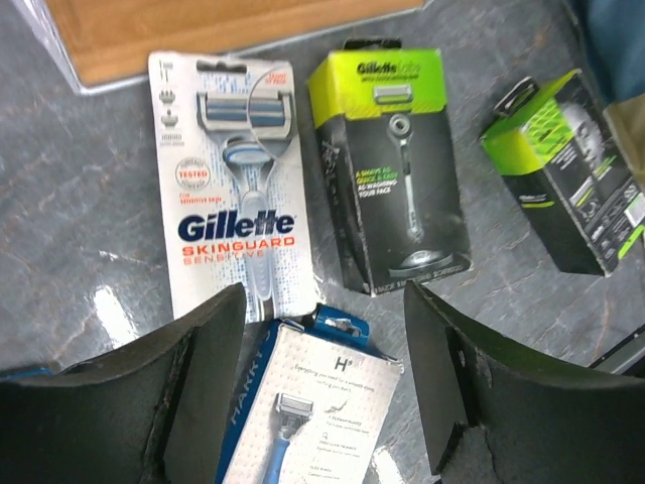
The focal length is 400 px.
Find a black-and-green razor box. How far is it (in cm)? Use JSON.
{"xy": [554, 150], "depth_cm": 35.8}
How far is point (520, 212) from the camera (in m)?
0.415
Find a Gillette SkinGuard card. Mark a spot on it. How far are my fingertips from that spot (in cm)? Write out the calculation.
Where the fingertips would meet: pixel (323, 292), depth ≈ 14.9 cm
Gillette SkinGuard card: pixel (234, 207), depth ≈ 28.9 cm
Forward = object depth - fingertip depth = 28.9 - 14.9 = 14.0 cm
Right of the fingertips ≈ -6.7 cm
Down from the fingertips ≈ -4.5 cm
Distance = √(forward² + right² + down²) = √(14.0² + (-6.7)² + (-4.5)²) = 16.2 cm
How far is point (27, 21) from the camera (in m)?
0.260
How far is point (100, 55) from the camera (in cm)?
26.4
